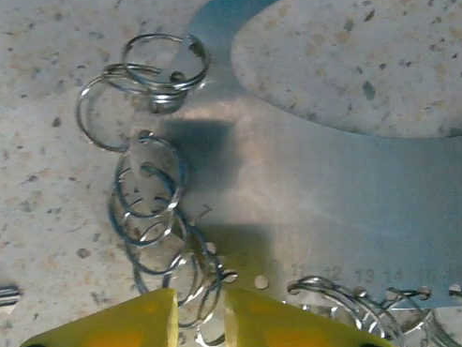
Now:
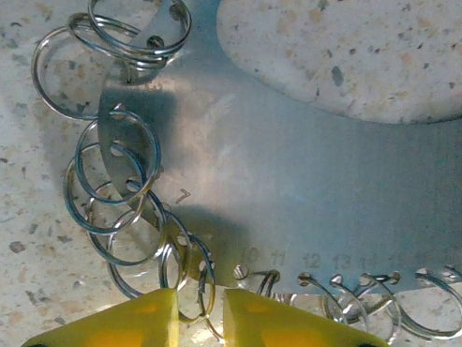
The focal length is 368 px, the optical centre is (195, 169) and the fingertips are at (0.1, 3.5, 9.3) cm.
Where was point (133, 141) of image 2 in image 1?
[160, 163]
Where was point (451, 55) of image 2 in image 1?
out of view
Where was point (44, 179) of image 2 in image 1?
[104, 194]
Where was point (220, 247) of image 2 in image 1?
[241, 258]
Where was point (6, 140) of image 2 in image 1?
[74, 162]
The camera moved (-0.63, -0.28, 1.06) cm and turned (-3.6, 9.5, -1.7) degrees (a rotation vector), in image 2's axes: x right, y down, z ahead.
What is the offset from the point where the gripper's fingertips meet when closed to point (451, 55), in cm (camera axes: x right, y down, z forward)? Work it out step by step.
Same point in image 1: out of view, so can't triangulate
Depth ~ 10.8 cm
Right of the camera = (x - centre x) * depth / focal length = (451 - 195) * 10.8 / 368 = 7.5 cm
Down from the camera = (y - centre y) * depth / focal length = (55 - 169) * 10.8 / 368 = -3.3 cm
From the fingertips = (right, down, depth) - fingertips = (7.5, -3.3, 10.8) - (0.1, 3.5, 9.3) = (7.4, -6.8, 1.5) cm
If I closed now, would that point be between the fingertips? no
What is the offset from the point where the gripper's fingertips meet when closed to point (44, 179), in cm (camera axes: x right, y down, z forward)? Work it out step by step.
Same point in image 1: (104, 194)
Lens distortion: small
Corrected for the turn = (104, 194) rotated by (3.6, -9.5, 1.7) degrees = (36, 168)
Shift in y = 168 - 179 = -11 px
Pixels from centre = 168 - 169 = -1 px
Depth = (focal length * move down - pixels from centre * move ahead) / shift = (368 * (-0.28) - (-1) * 1.06) / (-11) = (-103.04 - (-1.06)) / (-11) = -101.98 / (-11) = 9.3 cm
Right of the camera = (x - centre x) * depth / focal length = (44 - 195) * 9.3 / 368 = -3.8 cm
Down from the camera = (y - centre y) * depth / focal length = (179 - 169) * 9.3 / 368 = 0.3 cm
From the fingertips = (right, down, depth) - fingertips = (-3.8, 0.3, 9.3) - (0.1, 3.5, 9.3) = (-3.9, -3.2, 0.0) cm
If I closed now, would that point be between the fingertips? no
